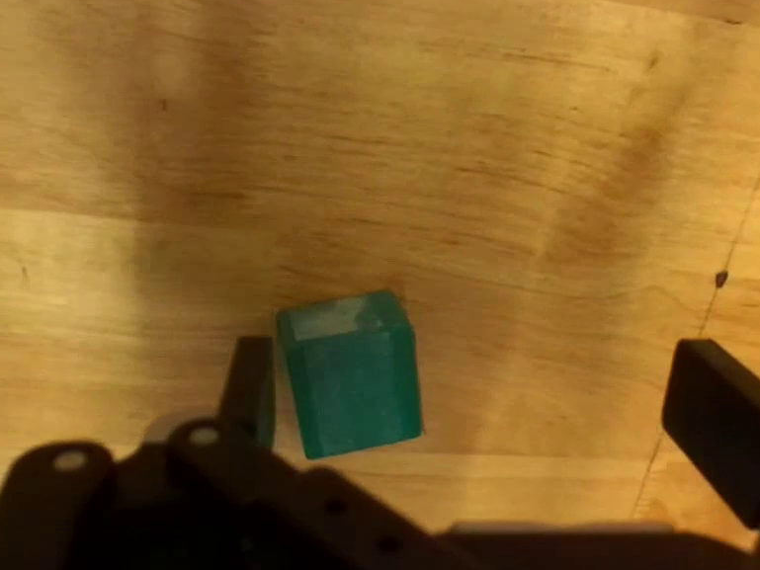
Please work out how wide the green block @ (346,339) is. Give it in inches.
1.5
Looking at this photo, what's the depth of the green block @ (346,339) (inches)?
8.2
